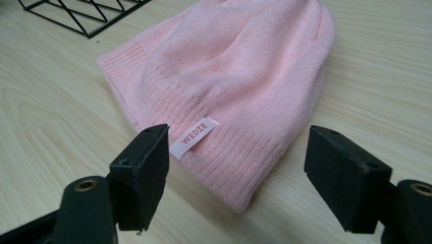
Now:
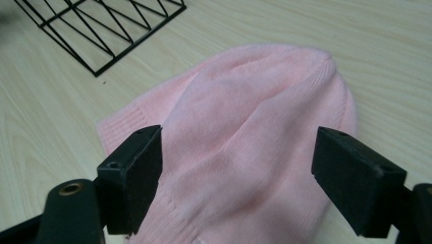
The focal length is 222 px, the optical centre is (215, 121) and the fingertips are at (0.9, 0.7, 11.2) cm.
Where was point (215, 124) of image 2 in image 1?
[213, 37]
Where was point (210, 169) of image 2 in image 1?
[212, 71]
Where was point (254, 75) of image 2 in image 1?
[241, 5]
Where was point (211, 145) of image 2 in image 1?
[210, 56]
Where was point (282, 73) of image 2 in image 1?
[265, 1]
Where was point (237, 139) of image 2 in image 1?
[234, 48]
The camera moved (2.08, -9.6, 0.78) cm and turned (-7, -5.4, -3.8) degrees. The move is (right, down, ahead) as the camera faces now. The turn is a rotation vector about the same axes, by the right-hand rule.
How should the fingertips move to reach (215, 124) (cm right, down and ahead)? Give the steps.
In image 1: (213, 37)
Lens distortion: small
Without the rotation = (213, 37) rotated by (7, 5.4, 3.8) degrees = (241, 5)
Shift in y = 5 - 124 = -119 px
Pixels from centre = 5 - 121 = -116 px
Depth = (focal length · move down - pixels from centre · move ahead) / shift = (222 · (-9.6) - (-116) · 0.78) / (-119) = (-2131.2 - (-90.48)) / (-119) = -2040.72 / (-119) = 17.1 cm
Right of the camera = (x - centre x) · depth / focal length = (215 - 215) · 17.1 / 222 = 0.0 cm
Down from the camera = (y - centre y) · depth / focal length = (124 - 121) · 17.1 / 222 = 0.2 cm
From the fingertips = (right, down, depth) - fingertips = (0.0, 0.2, 17.1) - (0.9, 0.7, 11.2) = (-0.9, -0.5, 5.9) cm
Would closing now pinch that exact spot? no
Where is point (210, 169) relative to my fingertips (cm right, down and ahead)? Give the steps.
In image 1: (212, 71)
Lens distortion: small
Without the rotation = (212, 71) rotated by (7, 5.4, 3.8) degrees = (238, 42)
Shift in y = 42 - 169 = -127 px
Pixels from centre = 42 - 121 = -79 px
Depth = (focal length · move down - pixels from centre · move ahead) / shift = (222 · (-9.6) - (-79) · 0.78) / (-127) = (-2131.2 - (-61.62)) / (-127) = -2069.58 / (-127) = 16.3 cm
Right of the camera = (x - centre x) · depth / focal length = (210 - 215) · 16.3 / 222 = -0.4 cm
Down from the camera = (y - centre y) · depth / focal length = (169 - 121) · 16.3 / 222 = 3.5 cm
From the fingertips = (right, down, depth) - fingertips = (-0.4, 3.5, 16.3) - (0.9, 0.7, 11.2) = (-1.3, 2.8, 5.1) cm
Would closing now pinch that exact spot? no
